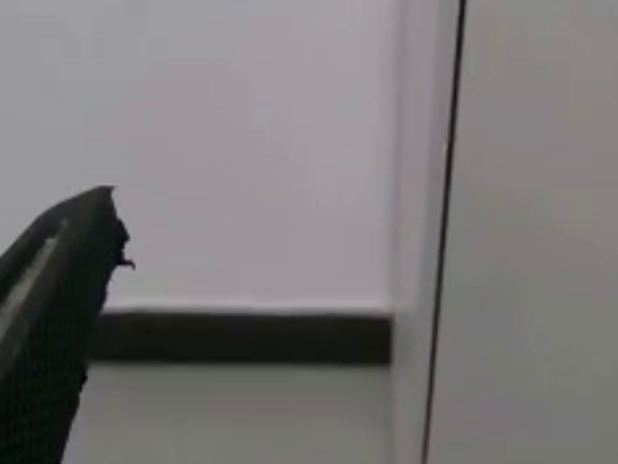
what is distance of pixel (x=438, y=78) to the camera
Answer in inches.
Approx. 14 inches
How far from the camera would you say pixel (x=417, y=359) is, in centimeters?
Approx. 45 centimeters
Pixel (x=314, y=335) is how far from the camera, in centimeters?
Approx. 73 centimeters
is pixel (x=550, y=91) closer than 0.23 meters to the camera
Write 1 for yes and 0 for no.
0
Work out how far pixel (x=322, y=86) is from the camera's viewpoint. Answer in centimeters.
Approx. 61 centimeters
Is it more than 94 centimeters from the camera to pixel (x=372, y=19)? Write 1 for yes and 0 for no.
0
